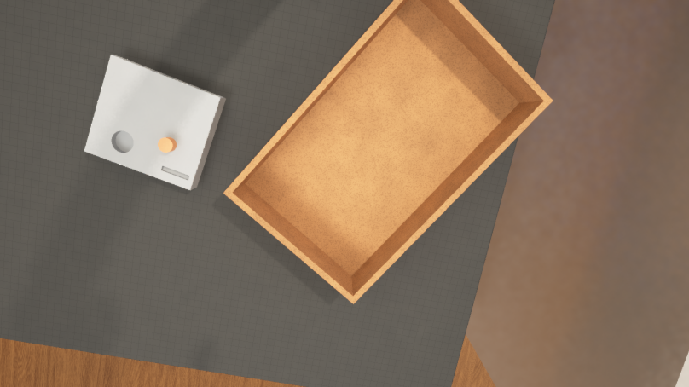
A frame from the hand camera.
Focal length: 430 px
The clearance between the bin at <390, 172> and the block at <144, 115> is 4 cm.
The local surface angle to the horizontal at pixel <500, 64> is 90 deg.
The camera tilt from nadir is 10 deg.
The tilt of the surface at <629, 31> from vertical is 0 deg.
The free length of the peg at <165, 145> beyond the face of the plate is 1 cm.
